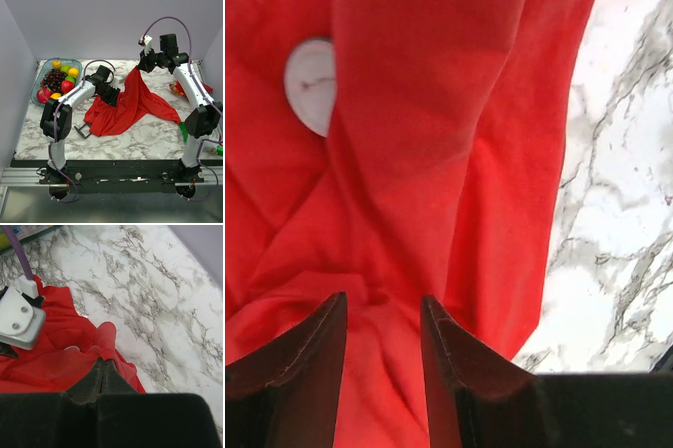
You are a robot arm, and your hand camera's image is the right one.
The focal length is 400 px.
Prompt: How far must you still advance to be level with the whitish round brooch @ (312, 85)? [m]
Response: 0.092 m

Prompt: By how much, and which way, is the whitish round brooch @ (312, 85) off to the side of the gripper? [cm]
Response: Left: 3.3 cm

